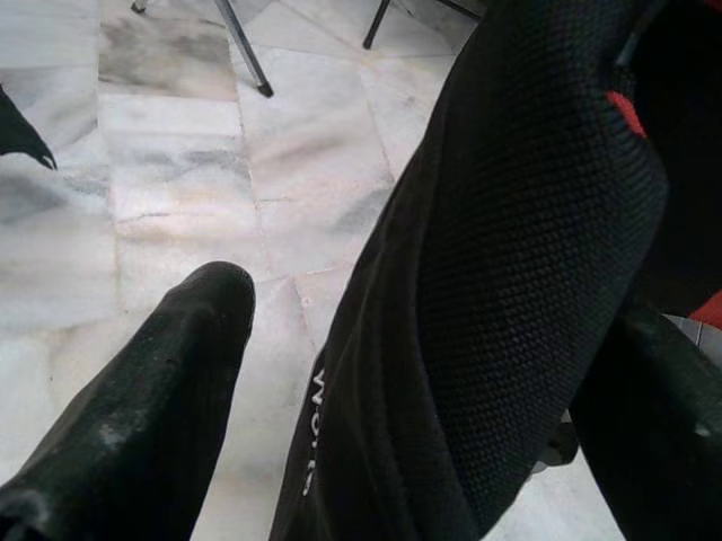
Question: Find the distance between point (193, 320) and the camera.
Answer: ~0.071 m

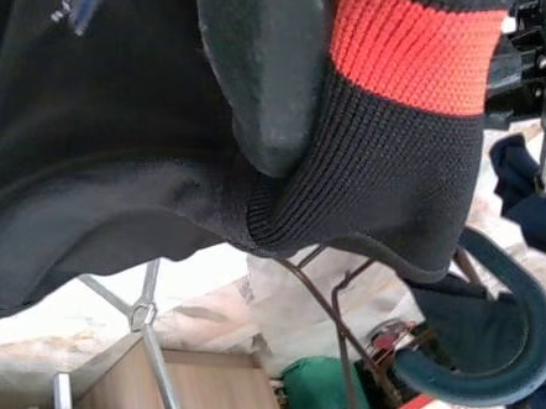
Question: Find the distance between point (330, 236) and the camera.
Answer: ~0.093 m

